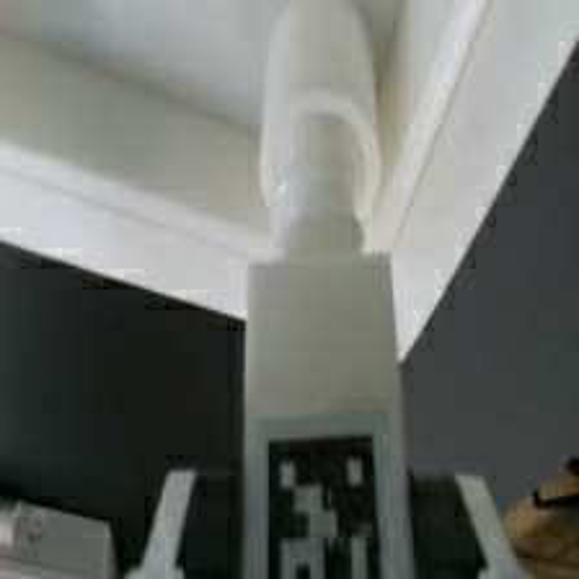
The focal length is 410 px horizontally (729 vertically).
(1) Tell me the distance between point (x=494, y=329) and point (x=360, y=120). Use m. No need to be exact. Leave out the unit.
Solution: 0.13
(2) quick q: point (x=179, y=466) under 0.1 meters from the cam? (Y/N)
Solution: N.
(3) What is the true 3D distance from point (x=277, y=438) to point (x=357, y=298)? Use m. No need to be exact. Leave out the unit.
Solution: 0.02
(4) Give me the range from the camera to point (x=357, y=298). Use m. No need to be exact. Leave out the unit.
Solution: 0.08
